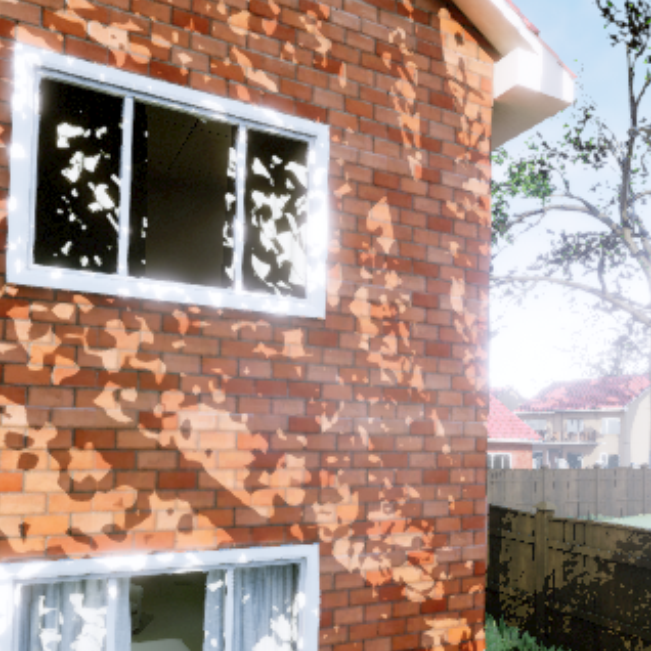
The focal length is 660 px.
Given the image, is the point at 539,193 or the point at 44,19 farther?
the point at 539,193

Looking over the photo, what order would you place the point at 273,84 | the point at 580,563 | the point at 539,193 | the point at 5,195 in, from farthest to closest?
1. the point at 539,193
2. the point at 580,563
3. the point at 273,84
4. the point at 5,195

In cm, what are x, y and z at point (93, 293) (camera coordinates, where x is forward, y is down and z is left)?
(414, -16, 140)

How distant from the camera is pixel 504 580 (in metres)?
11.5

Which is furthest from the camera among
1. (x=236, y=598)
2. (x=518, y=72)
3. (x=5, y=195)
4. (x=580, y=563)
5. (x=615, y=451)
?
(x=615, y=451)

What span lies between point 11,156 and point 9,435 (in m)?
1.60

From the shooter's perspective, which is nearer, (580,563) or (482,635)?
(482,635)

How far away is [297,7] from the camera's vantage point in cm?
505

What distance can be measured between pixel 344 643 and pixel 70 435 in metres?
2.38

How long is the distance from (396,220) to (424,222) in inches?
10.4

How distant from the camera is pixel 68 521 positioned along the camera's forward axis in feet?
12.7

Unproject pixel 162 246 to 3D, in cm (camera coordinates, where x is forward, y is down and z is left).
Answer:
(795, -86, 186)

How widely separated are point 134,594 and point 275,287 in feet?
20.6

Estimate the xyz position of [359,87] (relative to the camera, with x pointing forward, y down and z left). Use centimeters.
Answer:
(518, -174, -27)

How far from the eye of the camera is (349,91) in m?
5.14

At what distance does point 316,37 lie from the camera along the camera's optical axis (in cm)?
508

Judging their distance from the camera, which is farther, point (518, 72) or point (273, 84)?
point (518, 72)

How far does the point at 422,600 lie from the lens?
4.78m

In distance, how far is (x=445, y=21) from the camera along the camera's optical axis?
18.4 feet

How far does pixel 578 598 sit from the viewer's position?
32.4 feet

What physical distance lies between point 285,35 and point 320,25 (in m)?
0.31

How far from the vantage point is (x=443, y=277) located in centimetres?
527

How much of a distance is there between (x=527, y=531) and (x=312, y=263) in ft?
27.5
